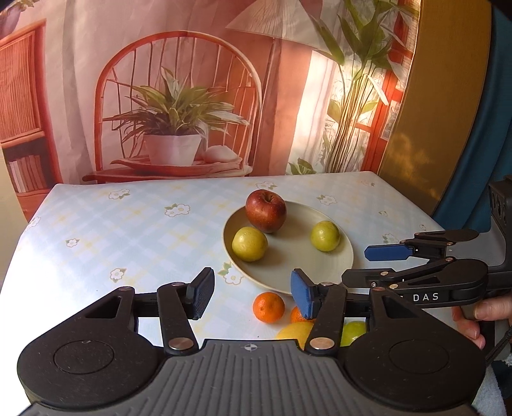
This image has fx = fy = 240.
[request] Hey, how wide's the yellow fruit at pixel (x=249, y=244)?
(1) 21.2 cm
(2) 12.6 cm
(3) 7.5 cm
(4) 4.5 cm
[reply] (4)
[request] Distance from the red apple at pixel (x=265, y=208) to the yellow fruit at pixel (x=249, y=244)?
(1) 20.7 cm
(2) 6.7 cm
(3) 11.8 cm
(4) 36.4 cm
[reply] (2)
